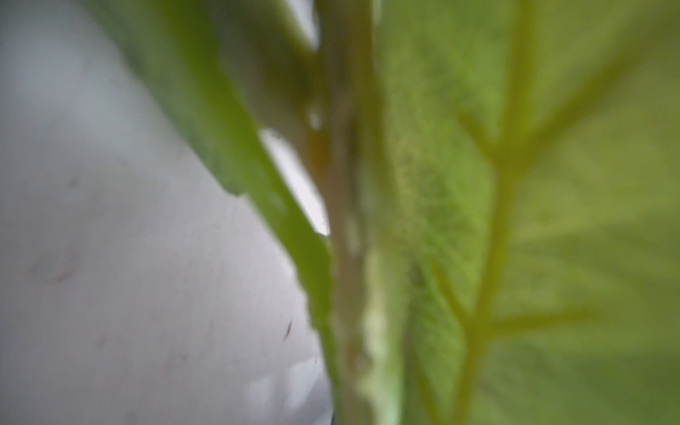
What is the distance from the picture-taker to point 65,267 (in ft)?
0.144
